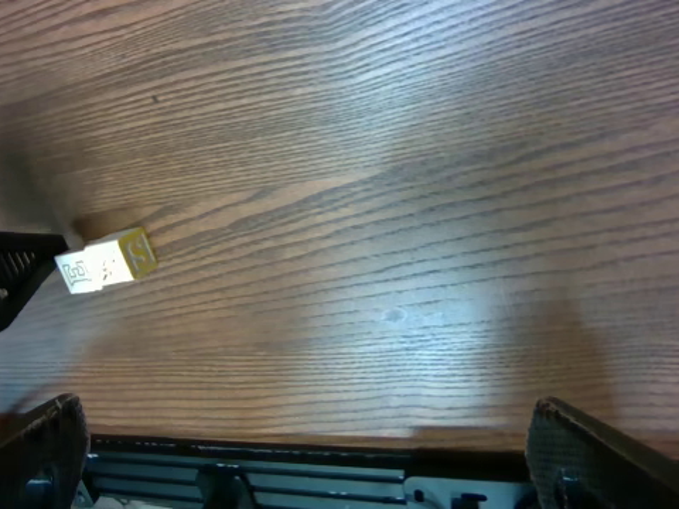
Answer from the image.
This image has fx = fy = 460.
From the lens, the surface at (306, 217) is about 285 mm away.
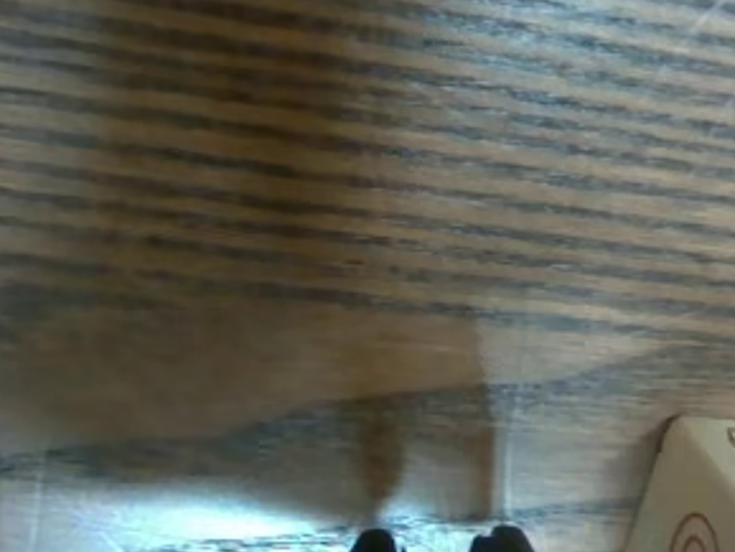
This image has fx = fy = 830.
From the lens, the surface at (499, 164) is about 87 mm away.
